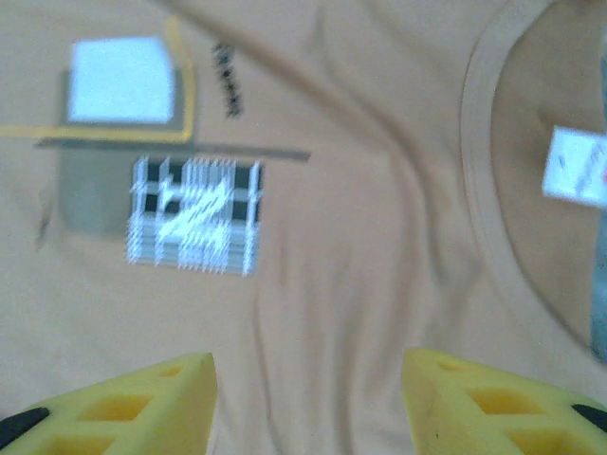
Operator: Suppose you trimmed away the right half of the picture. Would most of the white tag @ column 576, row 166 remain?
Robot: no
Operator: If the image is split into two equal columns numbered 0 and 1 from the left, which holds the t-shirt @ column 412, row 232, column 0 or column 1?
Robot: column 1
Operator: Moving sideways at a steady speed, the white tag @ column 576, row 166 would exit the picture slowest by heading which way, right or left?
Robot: left
